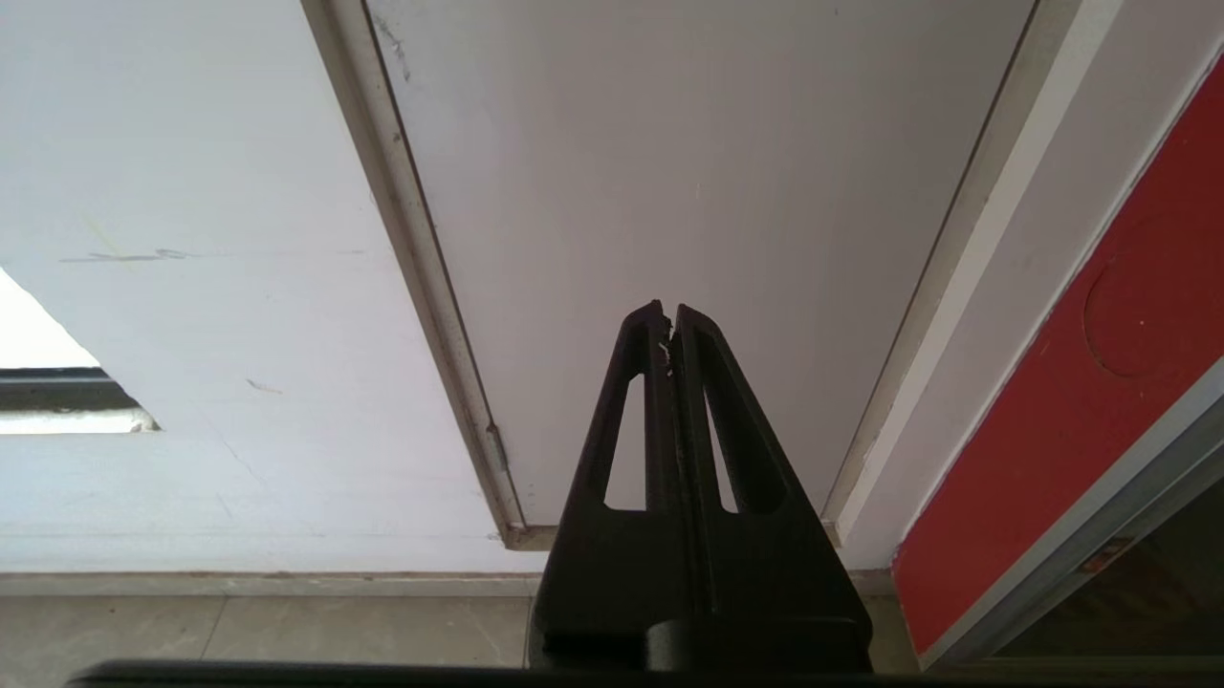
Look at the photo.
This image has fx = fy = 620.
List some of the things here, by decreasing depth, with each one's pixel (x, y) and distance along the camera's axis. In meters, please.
- window: [50, 383]; 0.844 m
- white door: [788, 174]; 0.566 m
- red panel: [1142, 320]; 0.517 m

